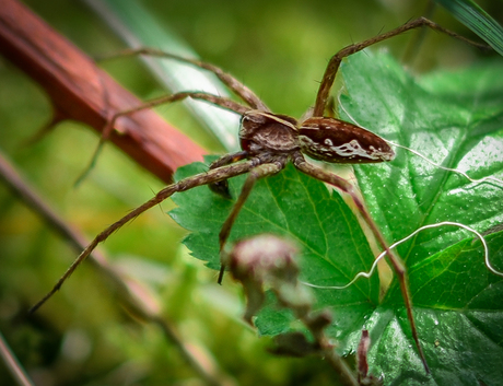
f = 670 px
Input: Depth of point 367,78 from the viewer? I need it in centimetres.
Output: Approx. 5.1 cm
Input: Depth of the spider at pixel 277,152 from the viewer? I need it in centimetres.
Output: Approx. 5.3 cm
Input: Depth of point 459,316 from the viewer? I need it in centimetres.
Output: Approx. 4.2 cm
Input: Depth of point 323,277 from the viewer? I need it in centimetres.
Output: Approx. 4.5 cm
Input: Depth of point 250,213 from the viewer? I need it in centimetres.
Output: Approx. 4.6 cm
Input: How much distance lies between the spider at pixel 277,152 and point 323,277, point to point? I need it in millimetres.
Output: Approx. 13 mm
